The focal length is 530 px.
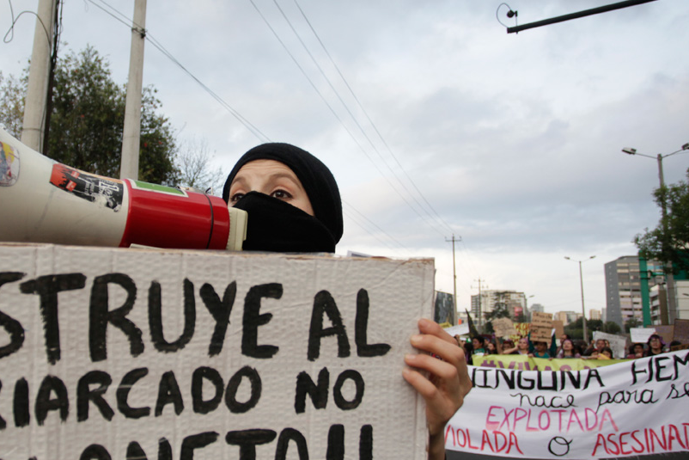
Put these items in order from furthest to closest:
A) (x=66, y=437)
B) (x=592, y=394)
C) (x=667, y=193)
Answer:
(x=667, y=193)
(x=592, y=394)
(x=66, y=437)

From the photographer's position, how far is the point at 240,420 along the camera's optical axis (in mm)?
870

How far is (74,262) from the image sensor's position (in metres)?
0.75

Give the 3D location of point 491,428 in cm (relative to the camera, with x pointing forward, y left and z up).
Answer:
(599, -157, -218)

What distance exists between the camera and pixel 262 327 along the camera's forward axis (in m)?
0.89

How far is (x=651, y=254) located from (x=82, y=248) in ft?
90.1

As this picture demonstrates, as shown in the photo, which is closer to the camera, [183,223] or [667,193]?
[183,223]

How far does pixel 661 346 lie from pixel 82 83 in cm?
1383

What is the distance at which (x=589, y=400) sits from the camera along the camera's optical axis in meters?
5.90

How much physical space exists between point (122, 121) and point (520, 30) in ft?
35.8

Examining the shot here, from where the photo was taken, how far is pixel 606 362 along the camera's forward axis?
27.8 ft

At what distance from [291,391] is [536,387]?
5710 mm

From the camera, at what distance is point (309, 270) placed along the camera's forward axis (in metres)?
0.93

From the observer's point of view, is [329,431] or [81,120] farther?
[81,120]

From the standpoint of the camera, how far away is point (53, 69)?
6128 mm

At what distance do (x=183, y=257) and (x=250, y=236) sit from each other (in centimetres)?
39

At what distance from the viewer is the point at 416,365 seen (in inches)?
38.8

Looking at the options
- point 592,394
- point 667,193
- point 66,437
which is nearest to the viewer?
point 66,437

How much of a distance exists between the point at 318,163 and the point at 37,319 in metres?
0.87

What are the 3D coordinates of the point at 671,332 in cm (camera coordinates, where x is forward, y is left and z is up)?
(1649, -911, -296)

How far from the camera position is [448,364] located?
3.29ft

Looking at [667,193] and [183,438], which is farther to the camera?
[667,193]

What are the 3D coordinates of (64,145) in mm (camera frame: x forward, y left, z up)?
(12928, 7276, 2201)
